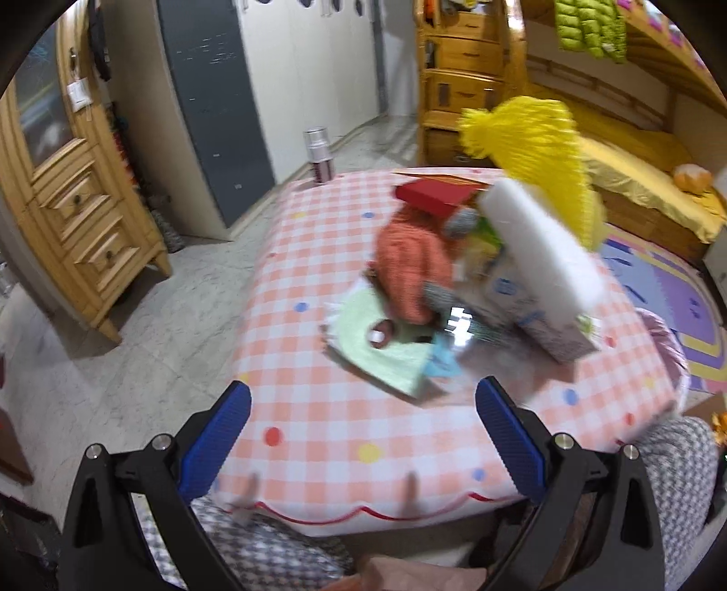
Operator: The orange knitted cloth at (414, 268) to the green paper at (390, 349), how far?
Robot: Looks like 6 cm.
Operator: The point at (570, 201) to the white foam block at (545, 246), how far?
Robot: Looks like 6 cm.
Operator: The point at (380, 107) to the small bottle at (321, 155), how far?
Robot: Looks like 233 cm.
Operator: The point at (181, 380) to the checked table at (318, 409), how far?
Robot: Looks like 72 cm.
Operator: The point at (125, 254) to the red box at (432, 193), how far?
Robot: Looks like 108 cm.
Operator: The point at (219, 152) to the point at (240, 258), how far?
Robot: Looks like 44 cm.
